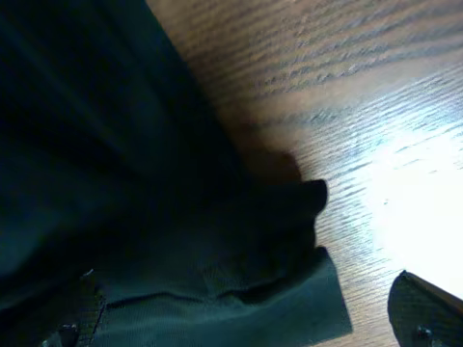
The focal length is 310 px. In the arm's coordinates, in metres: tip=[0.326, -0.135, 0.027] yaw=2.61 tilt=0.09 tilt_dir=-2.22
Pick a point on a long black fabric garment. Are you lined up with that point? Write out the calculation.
Long black fabric garment: at (95, 179)
Where the gripper would land: (245, 229)
Gap right in the picture ≈ -0.058 m
Gap up in the picture ≈ 0.020 m
Picture right, in the arm's axes = (cos(yaw), sin(yaw)) = (cos(2.61), sin(2.61)) = (-0.862, 0.507)
Picture up, in the arm's axes = (-sin(yaw), cos(yaw)) = (-0.507, -0.862)
Move = gap right × picture right + gap up × picture up = -0.058 × (-0.862, 0.507) + 0.020 × (-0.507, -0.862) = (0.040, -0.047) m
Goal = tip + move = (0.326, -0.135) + (0.040, -0.047) = (0.366, -0.182) m
Distance to move = √(0.040² + (-0.047)²) = 0.062 m
Lined up (within 0.02 m)? 0.062 ≥ 0.02, so no
